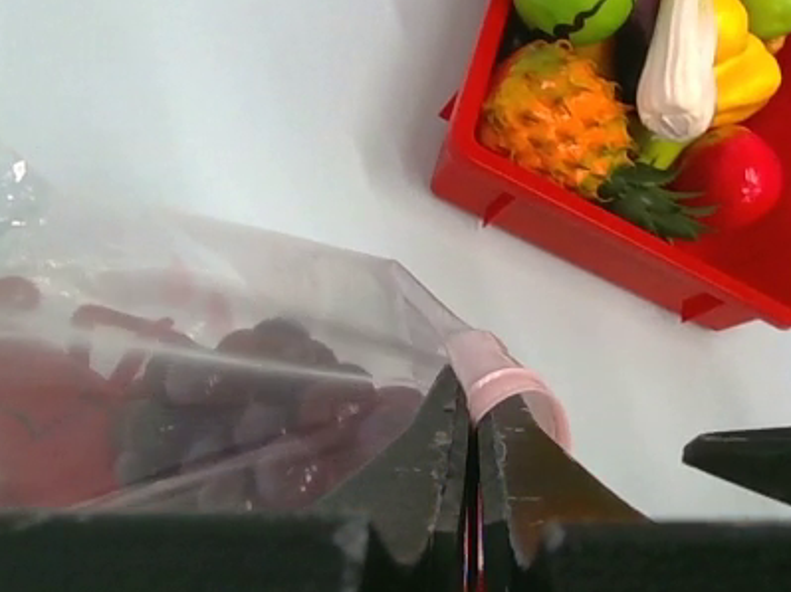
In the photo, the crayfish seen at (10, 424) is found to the left of the gripper.
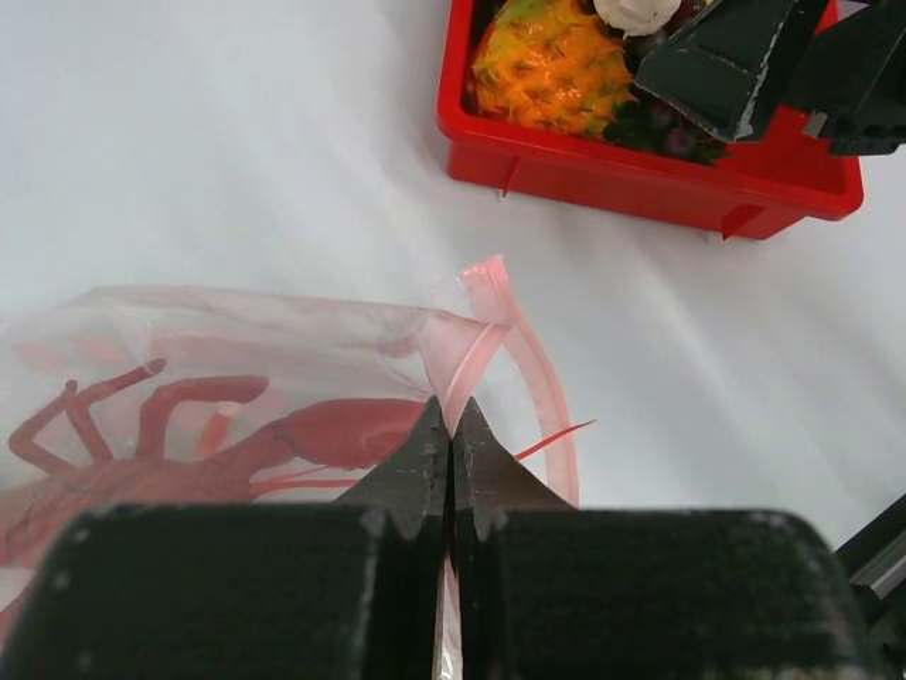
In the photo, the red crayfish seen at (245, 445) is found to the left of the gripper.
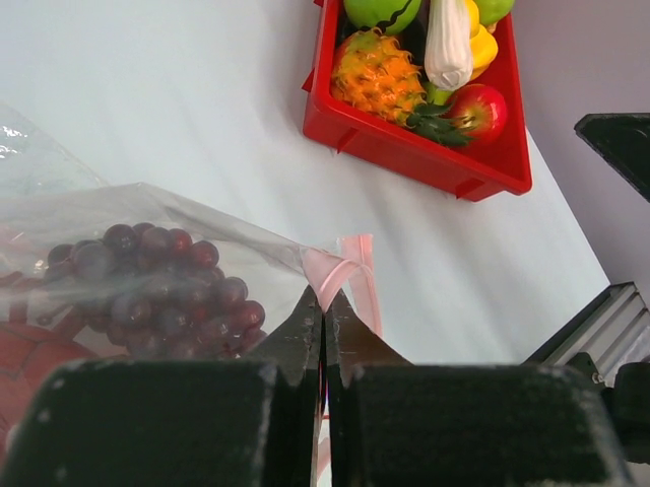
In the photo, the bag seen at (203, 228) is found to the left of the gripper.
